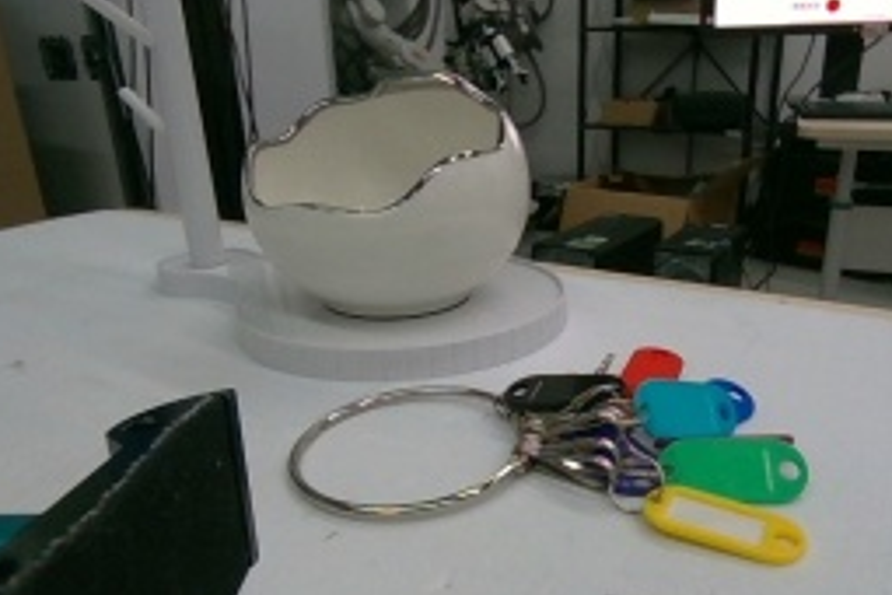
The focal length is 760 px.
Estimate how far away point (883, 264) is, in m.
1.753
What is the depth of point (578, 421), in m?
0.253
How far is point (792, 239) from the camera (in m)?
2.601
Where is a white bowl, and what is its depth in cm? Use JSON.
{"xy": [400, 155], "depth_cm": 39.9}
